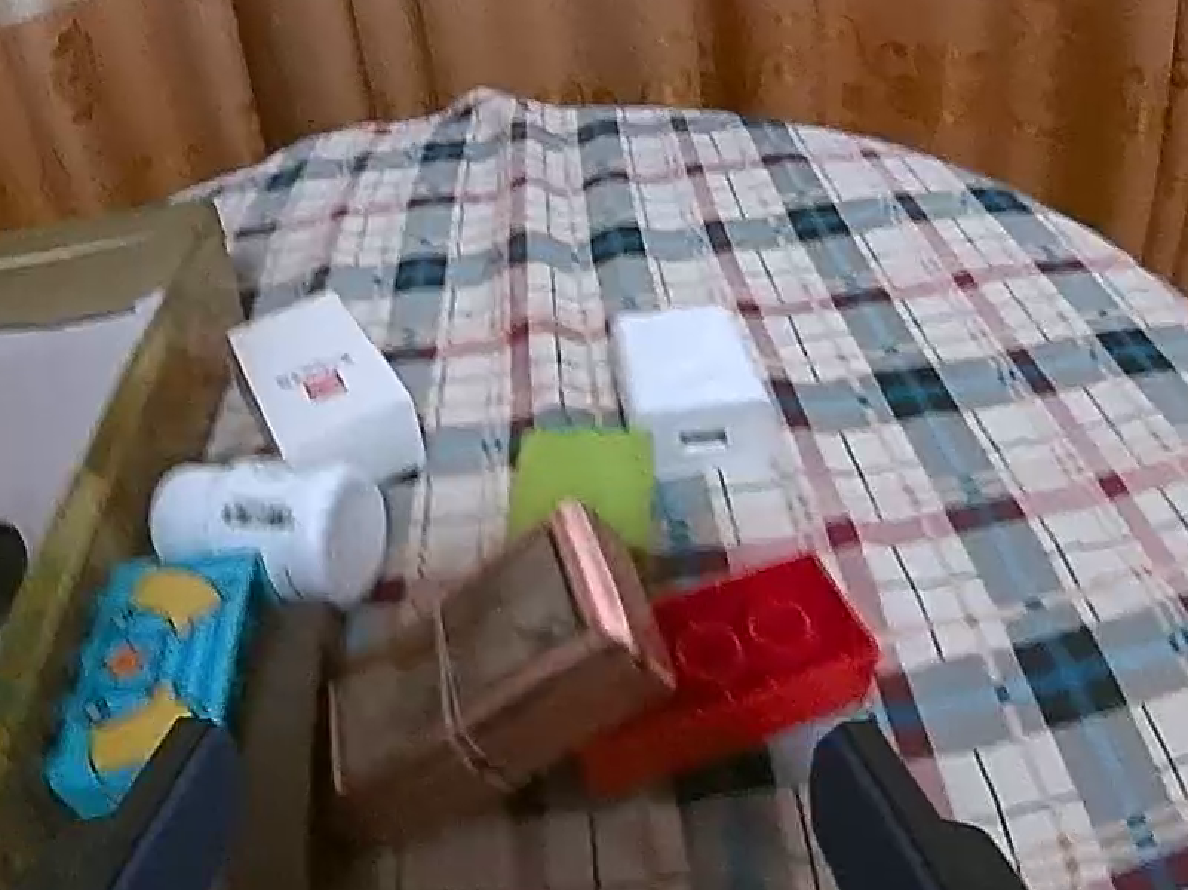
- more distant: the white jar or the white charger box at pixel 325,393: the white charger box
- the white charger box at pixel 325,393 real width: 40 millimetres
